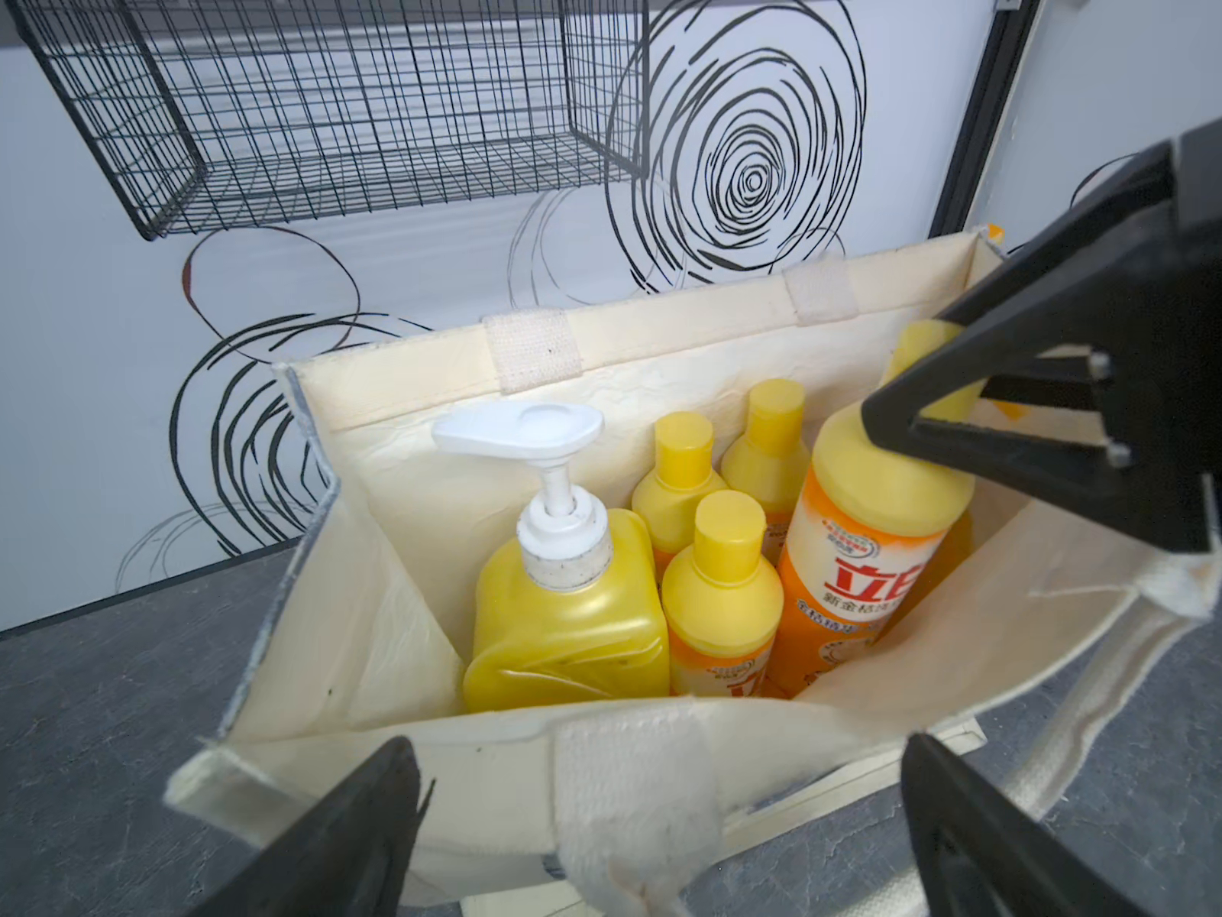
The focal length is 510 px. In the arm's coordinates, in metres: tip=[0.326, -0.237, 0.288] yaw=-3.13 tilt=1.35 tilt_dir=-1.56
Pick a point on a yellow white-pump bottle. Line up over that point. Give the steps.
Yellow white-pump bottle: pixel (568, 613)
Where the gripper would land: below the image
Offset right in the image ≈ -0.032 m
Offset up in the image ≈ 0.074 m
Image right, in the arm's axes = (cos(yaw), sin(yaw)) = (cos(-3.13), sin(-3.13)) = (-1.000, -0.012)
Image up, in the arm's axes = (-sin(yaw), cos(yaw)) = (0.012, -1.000)
Move = offset right * image right + offset up * image up = -0.032 * (-1.000, -0.012) + 0.074 * (0.012, -1.000) = (0.033, -0.074) m
New position = tip + move = (0.326, -0.237) + (0.033, -0.074) = (0.359, -0.311) m
Distance to move = sqrt(0.033^2 + (-0.074)^2) = 0.081 m
Lined up to begin with (within 0.02 m)? 0.081 >= 0.02, so no
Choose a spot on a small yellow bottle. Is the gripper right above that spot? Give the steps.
Small yellow bottle: pixel (721, 584)
Where the gripper would land: below the image
Offset right in the image ≈ 0.026 m
Offset up in the image ≈ 0.089 m
Image right, in the arm's axes = (cos(yaw), sin(yaw)) = (cos(-3.13), sin(-3.13)) = (-1.000, -0.012)
Image up, in the arm's axes = (-sin(yaw), cos(yaw)) = (0.012, -1.000)
Move = offset right * image right + offset up * image up = 0.026 * (-1.000, -0.012) + 0.089 * (0.012, -1.000) = (-0.025, -0.089) m
New position = tip + move = (0.326, -0.237) + (-0.025, -0.089) = (0.301, -0.326) m
Distance to move = sqrt((-0.025)^2 + (-0.089)^2) = 0.092 m
Lined up (within 0.02 m)? 0.092 >= 0.02, so no
